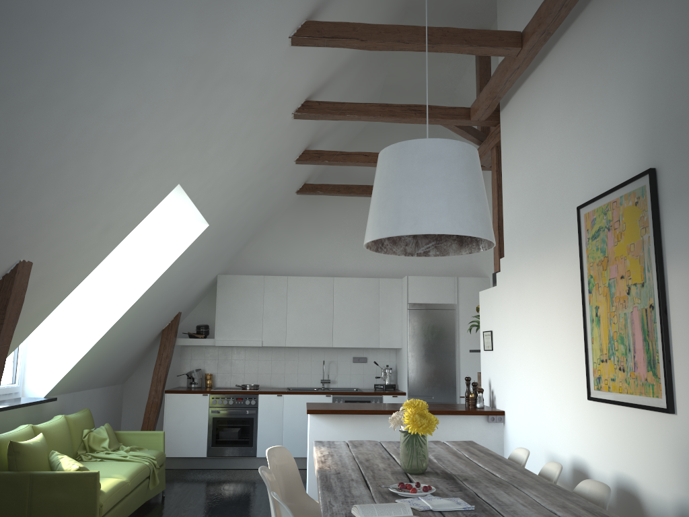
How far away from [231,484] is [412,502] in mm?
4397

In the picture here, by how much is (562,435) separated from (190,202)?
10.8ft

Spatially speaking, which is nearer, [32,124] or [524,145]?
[32,124]

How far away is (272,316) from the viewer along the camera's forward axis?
765 centimetres

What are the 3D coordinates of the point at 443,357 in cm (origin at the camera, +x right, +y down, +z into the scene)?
(122, 122, 741)

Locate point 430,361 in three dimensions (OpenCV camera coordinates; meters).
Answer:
(1.06, 1.28, 7.39)

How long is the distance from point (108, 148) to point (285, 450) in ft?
6.87

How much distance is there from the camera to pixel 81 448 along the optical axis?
5.26 metres

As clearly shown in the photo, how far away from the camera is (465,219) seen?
290cm

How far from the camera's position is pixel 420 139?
301 cm

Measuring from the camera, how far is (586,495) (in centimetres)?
284

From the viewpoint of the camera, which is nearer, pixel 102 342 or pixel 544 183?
pixel 544 183

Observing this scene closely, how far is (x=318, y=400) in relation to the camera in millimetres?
7251

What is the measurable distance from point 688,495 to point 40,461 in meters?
3.81

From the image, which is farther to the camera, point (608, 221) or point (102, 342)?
point (102, 342)

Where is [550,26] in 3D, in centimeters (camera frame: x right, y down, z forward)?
(134, -150, 387)

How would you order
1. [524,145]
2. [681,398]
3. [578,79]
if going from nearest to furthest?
[681,398], [578,79], [524,145]

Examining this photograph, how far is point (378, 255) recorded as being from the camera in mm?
8345

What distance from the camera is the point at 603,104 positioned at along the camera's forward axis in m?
3.50

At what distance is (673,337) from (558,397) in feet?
4.49

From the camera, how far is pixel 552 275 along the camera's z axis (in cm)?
416

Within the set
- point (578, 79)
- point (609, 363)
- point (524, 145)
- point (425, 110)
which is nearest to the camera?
point (609, 363)

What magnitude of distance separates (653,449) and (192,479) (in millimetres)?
5011
